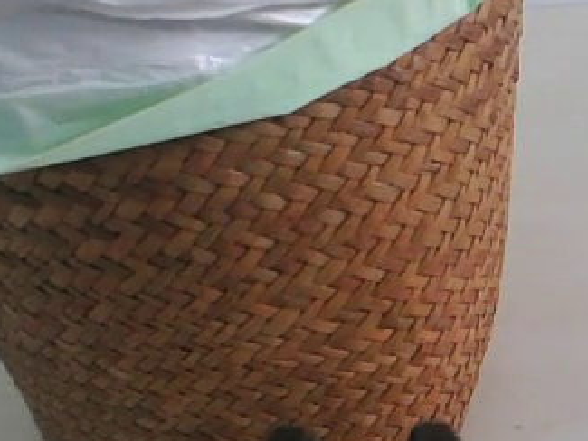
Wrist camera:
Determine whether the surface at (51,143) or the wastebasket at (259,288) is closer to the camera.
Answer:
surface at (51,143)
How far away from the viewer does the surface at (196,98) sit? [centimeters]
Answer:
19.9
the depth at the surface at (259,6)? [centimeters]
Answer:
19.4
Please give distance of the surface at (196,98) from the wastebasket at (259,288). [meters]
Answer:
0.064
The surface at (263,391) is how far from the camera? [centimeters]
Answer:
27.2
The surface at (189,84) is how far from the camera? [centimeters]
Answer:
19.9
